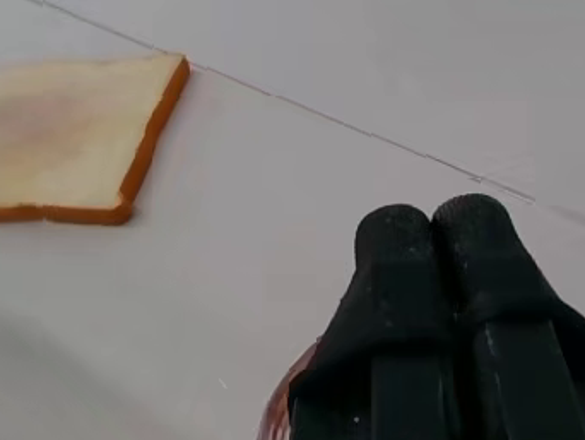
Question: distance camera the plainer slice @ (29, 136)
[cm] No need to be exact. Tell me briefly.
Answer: Roughly 32 cm.

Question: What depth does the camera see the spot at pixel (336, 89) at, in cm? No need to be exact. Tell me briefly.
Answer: 32 cm or so.

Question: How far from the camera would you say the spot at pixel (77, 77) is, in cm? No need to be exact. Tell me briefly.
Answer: About 35 cm from the camera.

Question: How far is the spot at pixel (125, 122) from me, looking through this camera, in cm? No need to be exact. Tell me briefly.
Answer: 32 cm, roughly.

